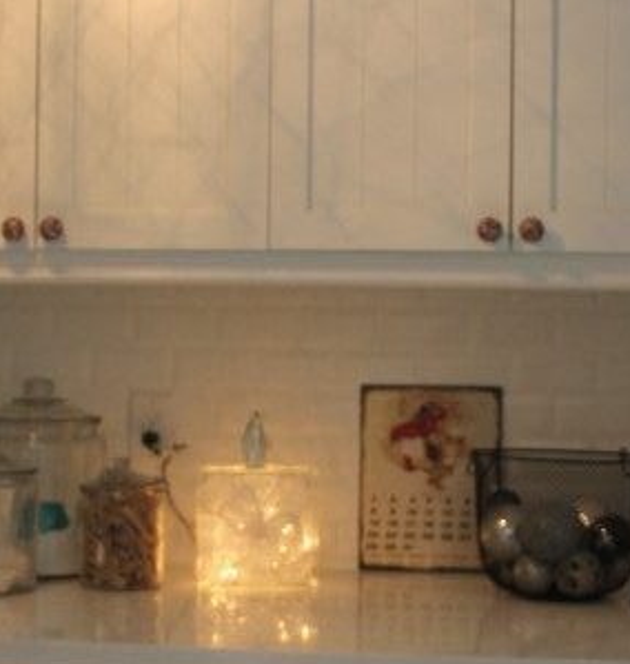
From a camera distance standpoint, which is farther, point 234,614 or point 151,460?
point 151,460

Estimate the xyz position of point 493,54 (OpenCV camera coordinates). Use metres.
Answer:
(0.25, -0.39, 2.22)

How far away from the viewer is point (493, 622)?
2.19m

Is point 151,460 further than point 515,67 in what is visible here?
Yes

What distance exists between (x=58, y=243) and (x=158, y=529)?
462mm

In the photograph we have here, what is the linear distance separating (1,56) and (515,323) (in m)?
0.93

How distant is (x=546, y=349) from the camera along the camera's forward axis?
8.51 ft

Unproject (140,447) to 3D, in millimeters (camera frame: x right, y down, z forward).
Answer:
(-296, 196, 2650)

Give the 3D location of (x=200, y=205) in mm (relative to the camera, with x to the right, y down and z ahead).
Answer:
(-165, -183, 2266)

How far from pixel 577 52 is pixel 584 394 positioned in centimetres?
62

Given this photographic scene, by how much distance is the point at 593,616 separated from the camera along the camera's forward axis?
2.23 m

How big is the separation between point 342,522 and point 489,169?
703mm

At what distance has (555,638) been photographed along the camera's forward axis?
2.09 metres

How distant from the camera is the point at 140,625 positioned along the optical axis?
2.14 meters

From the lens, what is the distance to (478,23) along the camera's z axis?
2.23 meters

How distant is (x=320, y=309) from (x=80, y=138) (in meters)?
0.55

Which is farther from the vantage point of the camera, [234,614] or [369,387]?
[369,387]

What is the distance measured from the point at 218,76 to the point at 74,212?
11.4 inches

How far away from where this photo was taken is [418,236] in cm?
223

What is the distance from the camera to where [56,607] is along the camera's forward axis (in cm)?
225

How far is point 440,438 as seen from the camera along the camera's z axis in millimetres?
2589
